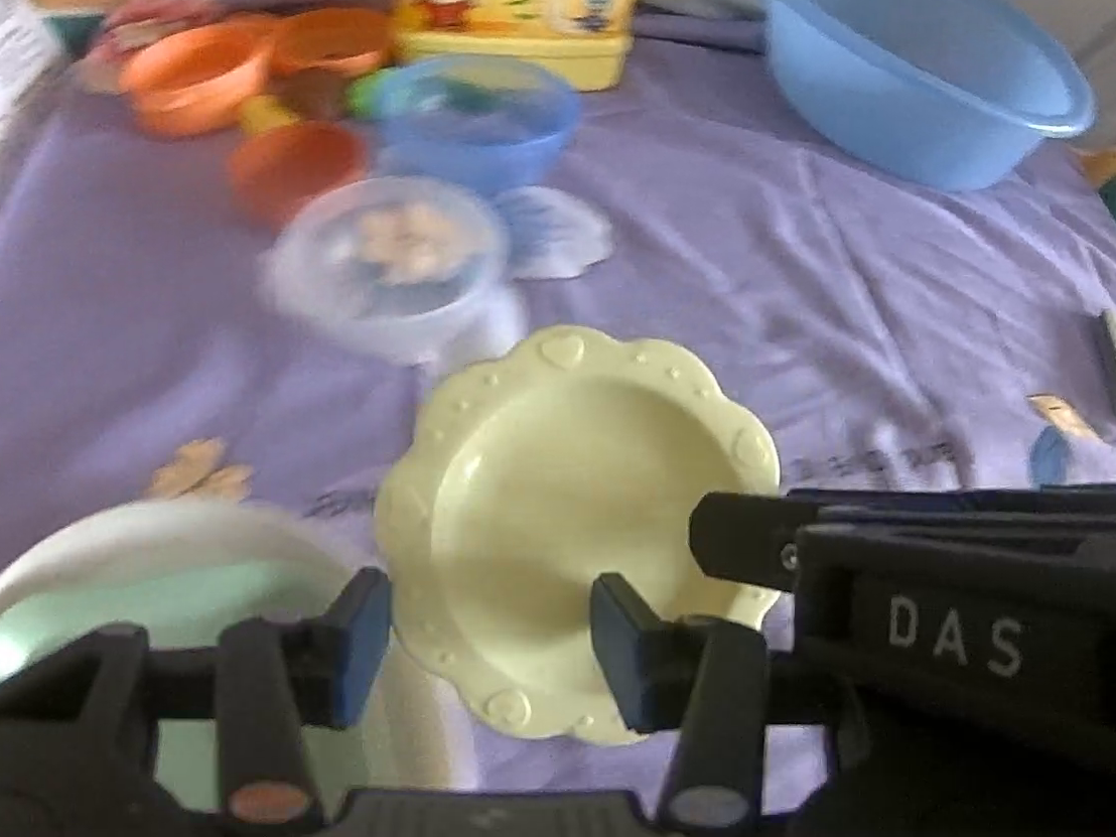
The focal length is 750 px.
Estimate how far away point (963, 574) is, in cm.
6.4
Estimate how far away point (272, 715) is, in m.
0.077
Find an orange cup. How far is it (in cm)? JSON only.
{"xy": [281, 170], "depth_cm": 35.4}
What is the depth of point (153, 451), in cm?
28.1
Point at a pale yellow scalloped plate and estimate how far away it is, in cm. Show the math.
Pixel: (561, 461)
Edges: (430, 669), (718, 386)
Apparent span = sqrt((718 - 430)**2 + (669 - 386)**2) = 404 px
Real span ~ 9.3 cm
Distance = focal length * real span / apparent span = 750 * 9.3 / 404 = 17.3 cm
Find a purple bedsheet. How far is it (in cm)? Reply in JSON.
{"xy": [891, 324], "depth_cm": 34.4}
